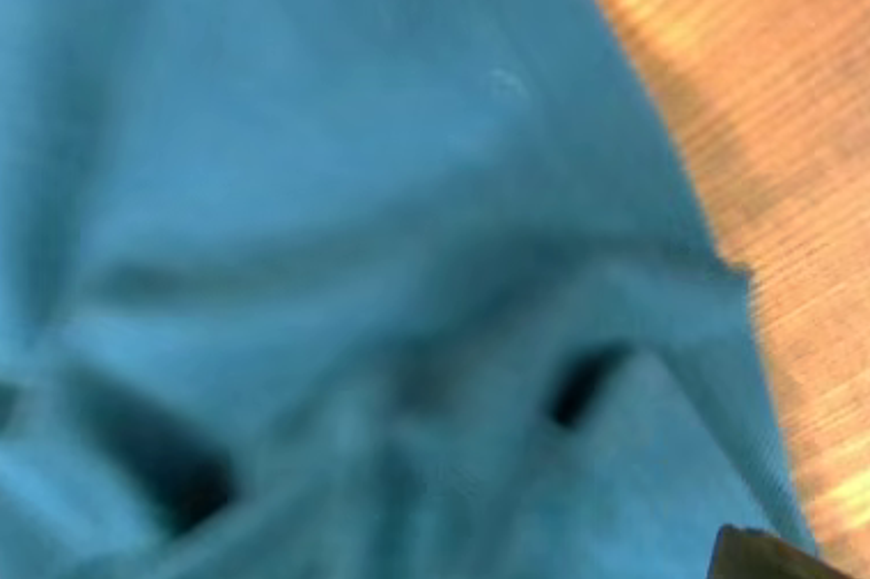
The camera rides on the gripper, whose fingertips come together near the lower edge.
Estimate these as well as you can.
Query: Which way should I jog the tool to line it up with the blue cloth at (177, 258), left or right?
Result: left
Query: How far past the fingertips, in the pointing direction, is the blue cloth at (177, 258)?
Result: 101 millimetres
